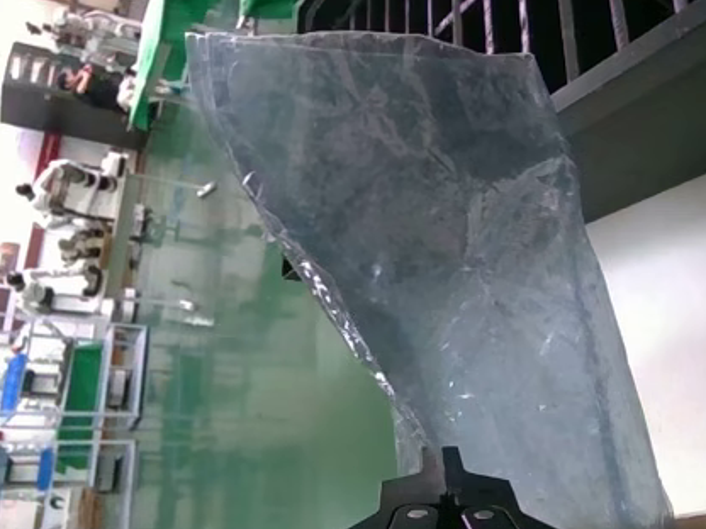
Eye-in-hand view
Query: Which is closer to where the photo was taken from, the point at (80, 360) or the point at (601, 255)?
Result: The point at (601, 255)
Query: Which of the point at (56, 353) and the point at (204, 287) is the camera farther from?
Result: The point at (56, 353)
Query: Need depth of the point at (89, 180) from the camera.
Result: 4.92m
